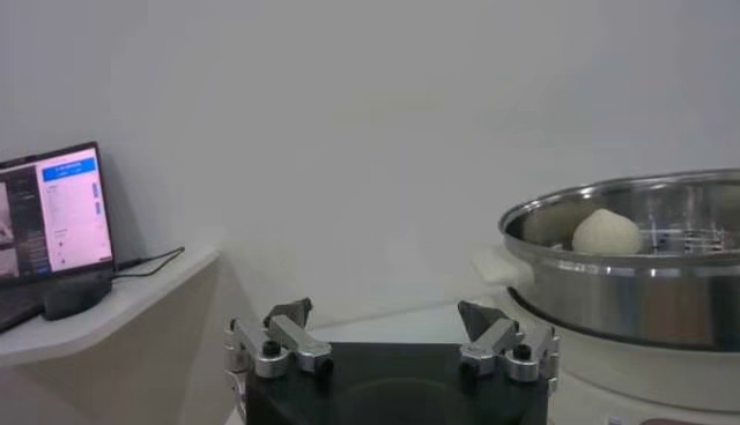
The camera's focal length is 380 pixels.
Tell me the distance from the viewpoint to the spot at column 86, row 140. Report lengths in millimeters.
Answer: 752 mm.
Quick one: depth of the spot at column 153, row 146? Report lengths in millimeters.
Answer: 741 mm.
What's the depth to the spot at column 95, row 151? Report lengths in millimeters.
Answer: 722 mm.
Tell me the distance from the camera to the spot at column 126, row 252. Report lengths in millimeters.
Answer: 789 mm.
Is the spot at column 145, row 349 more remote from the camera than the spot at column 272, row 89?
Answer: Yes.
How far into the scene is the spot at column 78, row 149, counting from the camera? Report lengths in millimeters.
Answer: 725 mm.
